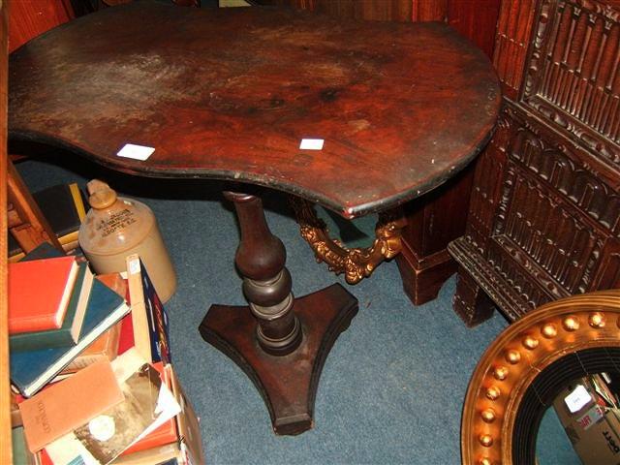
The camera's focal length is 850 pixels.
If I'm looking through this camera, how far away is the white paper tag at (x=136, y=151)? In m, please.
Around 1.40 metres.

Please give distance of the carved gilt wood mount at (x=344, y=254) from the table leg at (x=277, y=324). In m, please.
Around 0.33 metres.

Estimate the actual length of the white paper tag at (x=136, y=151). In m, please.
Around 0.06 metres.

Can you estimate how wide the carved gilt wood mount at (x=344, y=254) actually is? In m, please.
Around 0.25 metres.

